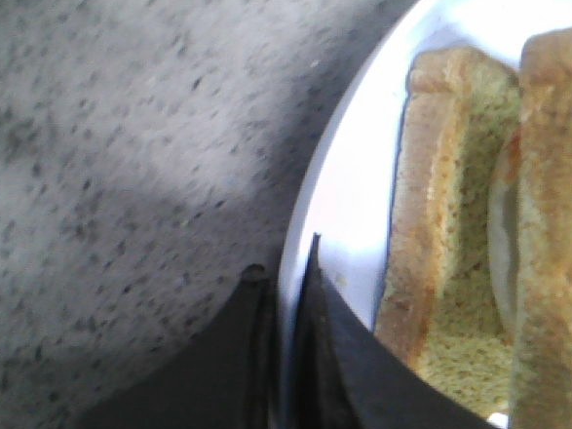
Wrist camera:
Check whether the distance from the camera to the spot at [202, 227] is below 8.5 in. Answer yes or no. yes
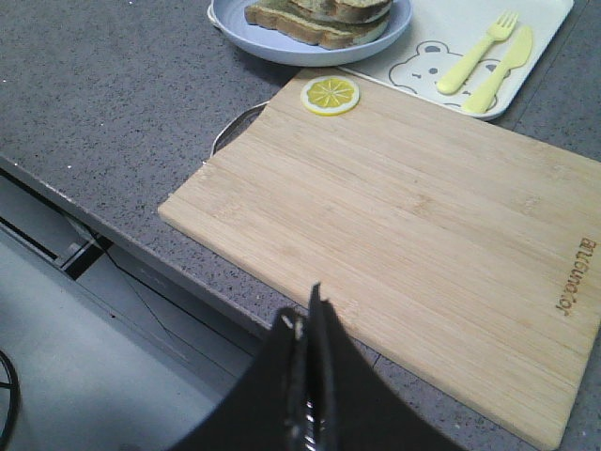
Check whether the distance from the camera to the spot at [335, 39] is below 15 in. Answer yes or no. no
